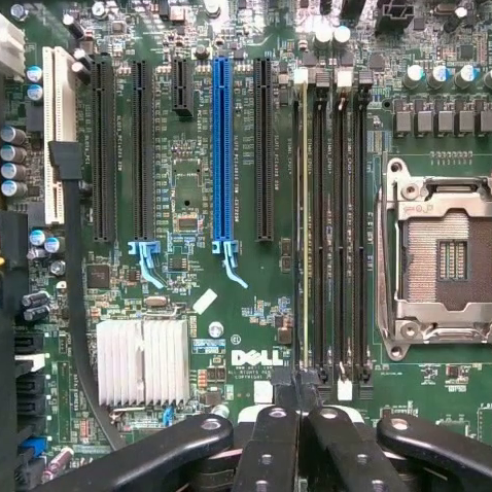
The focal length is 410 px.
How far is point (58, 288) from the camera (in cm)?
21.1
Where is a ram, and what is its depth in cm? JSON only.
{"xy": [302, 256], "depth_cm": 20.6}
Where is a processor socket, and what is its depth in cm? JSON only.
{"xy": [453, 256], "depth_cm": 20.5}
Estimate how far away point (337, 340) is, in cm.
20.6
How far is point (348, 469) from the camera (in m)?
0.080
